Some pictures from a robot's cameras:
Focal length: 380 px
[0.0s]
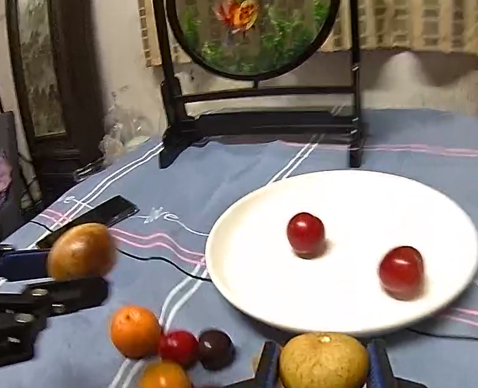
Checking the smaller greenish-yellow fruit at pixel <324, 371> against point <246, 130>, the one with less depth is the smaller greenish-yellow fruit at pixel <324, 371>.
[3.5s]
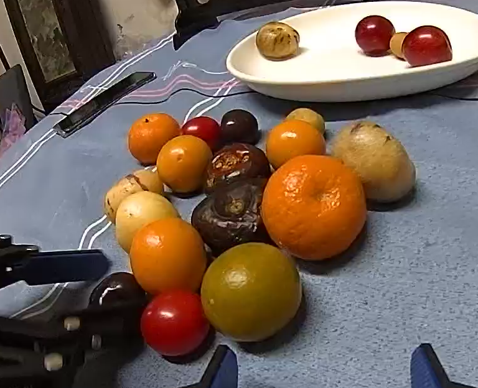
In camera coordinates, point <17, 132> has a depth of 189.5 centimetres.
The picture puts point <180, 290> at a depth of 16.4 centimetres.
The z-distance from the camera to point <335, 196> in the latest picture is 15.2 centimetres.
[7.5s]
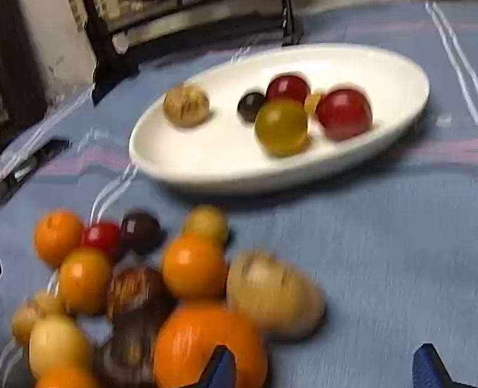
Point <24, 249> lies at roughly 31.7 centimetres from the camera.
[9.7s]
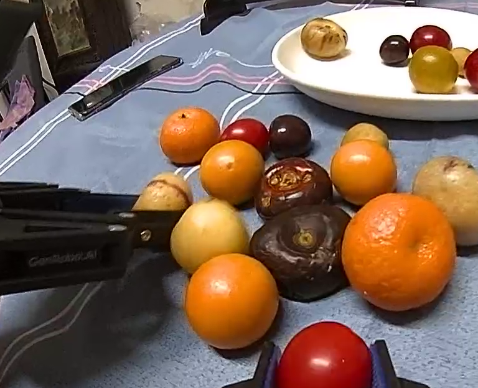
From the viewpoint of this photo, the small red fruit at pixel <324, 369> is 9.4 centimetres away.
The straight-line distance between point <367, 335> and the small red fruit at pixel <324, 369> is 5.2 centimetres.
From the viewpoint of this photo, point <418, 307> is 12.7 centimetres away.
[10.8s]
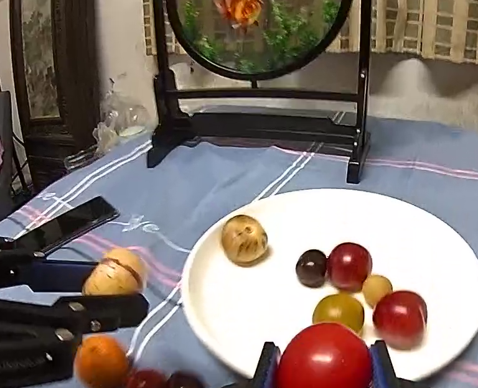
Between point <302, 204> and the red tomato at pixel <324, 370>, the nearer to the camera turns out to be the red tomato at pixel <324, 370>.
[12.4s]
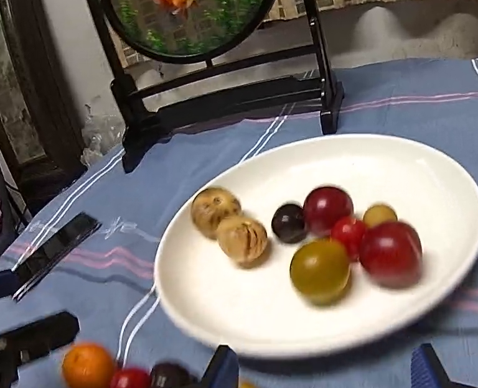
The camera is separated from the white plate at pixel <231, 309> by 26.6 centimetres.
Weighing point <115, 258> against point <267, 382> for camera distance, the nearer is point <267, 382>.
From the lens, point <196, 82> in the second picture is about 42.1 centimetres away.
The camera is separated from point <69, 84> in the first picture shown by 155.4 centimetres.
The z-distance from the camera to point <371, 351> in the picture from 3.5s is 12.6 centimetres.
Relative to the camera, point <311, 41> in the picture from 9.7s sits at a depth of 34.2 centimetres.
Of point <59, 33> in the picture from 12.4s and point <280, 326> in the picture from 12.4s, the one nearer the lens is point <280, 326> in the picture from 12.4s.
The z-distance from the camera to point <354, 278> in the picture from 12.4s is 24.8 centimetres.
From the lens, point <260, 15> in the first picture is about 57.6 centimetres away.
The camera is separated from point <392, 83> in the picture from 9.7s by 29.1 centimetres.
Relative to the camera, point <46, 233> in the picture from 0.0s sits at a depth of 54.0 centimetres.
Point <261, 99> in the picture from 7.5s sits 32.9 centimetres from the camera.
